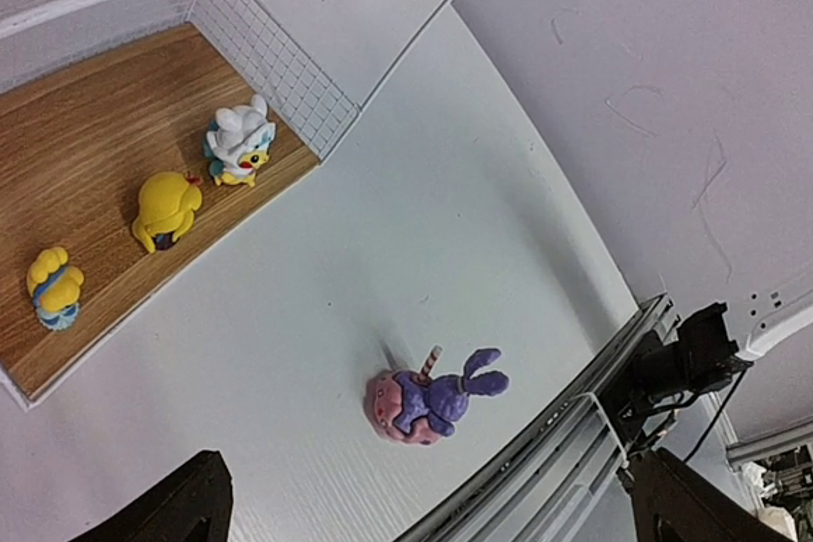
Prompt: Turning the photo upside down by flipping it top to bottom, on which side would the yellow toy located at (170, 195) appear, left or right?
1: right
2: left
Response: 2

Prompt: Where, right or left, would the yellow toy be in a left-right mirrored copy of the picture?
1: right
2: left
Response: 1

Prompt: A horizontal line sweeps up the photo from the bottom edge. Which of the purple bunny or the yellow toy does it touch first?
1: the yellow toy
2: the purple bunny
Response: 2

